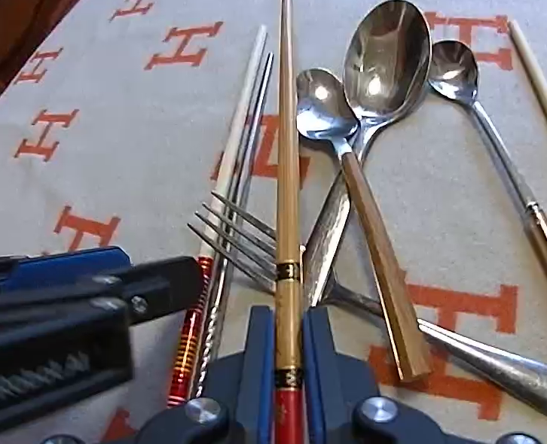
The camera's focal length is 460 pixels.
Find the distance between pixel (62,35) and the camera. Use mm. roughly 376 mm
Find the distance between pixel (534,340) and the camera. Use mm. roughly 125 mm
Find the distance between pixel (248,27) and the camera. Use mm. roughly 265 mm
Find the distance between pixel (460,205) and the camera. Use mm. roughly 158 mm
